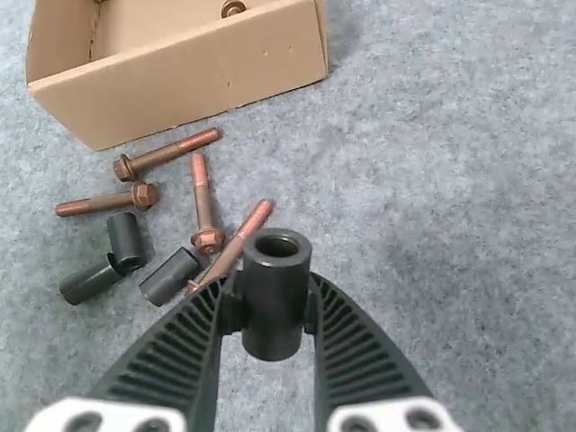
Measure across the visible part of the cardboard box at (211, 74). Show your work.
Physical size ≈ 20.0 cm
Endpoints: (27, 74), (327, 74)
Size in pixels = 327 - 27 = 300 px
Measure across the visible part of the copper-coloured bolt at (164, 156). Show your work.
Physical size ≈ 6.7 cm
Endpoints: (114, 171), (209, 143)
Size in pixels = sqrt((209 - 114)^2 + (171 - 143)^2) = 99 px
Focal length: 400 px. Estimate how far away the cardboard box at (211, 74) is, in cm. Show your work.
Distance from the camera = focal length * physical size / size in pixels = 400 * 20.0 / 300 = 26.7 cm
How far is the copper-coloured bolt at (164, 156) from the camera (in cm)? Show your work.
Distance from the camera = focal length * physical size / size in pixels = 400 * 6.7 / 99 = 27.1 cm
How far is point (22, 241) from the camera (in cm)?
28.7
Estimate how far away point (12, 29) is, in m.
0.406
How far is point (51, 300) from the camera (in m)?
0.262
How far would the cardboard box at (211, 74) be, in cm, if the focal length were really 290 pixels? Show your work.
Distance from the camera = focal length * physical size / size in pixels = 290 * 20.0 / 300 = 19.3 cm
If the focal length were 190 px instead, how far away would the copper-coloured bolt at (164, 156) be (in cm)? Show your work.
Distance from the camera = focal length * physical size / size in pixels = 190 * 6.7 / 99 = 12.9 cm
